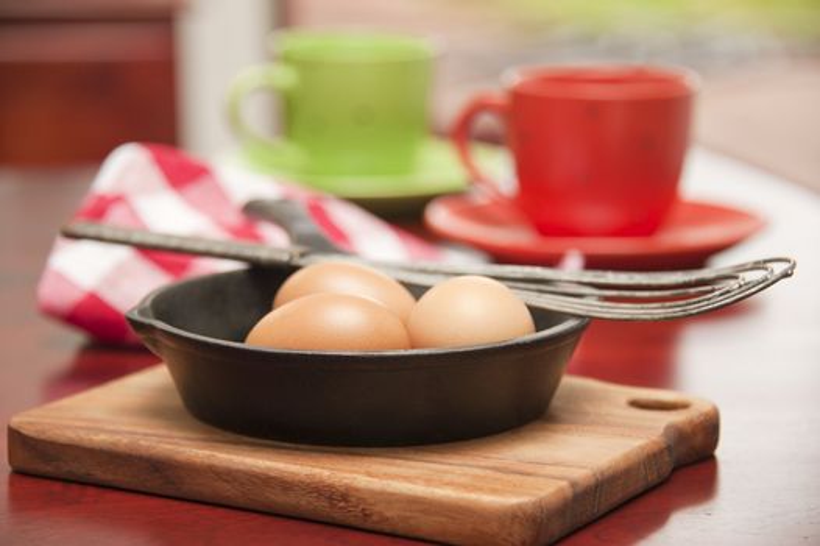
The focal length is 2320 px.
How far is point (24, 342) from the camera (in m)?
0.919
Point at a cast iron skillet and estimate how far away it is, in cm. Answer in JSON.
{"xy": [343, 378], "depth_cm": 72.9}
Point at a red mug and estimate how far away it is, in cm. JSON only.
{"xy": [588, 144], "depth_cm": 100.8}
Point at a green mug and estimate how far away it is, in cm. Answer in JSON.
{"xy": [340, 103], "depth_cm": 115.7}
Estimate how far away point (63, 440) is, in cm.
76.5
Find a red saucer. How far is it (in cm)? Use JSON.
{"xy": [599, 253], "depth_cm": 98.7}
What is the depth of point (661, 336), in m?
0.922
